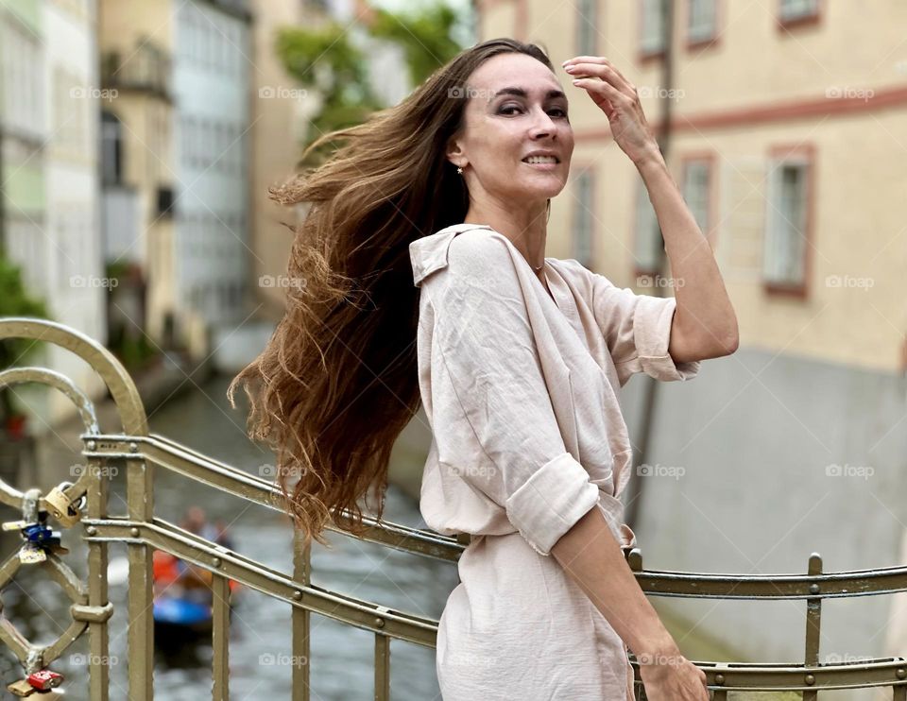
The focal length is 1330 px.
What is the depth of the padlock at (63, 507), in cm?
187.5
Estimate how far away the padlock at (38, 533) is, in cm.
189.6
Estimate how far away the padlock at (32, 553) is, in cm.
189.0
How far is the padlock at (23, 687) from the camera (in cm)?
190.4
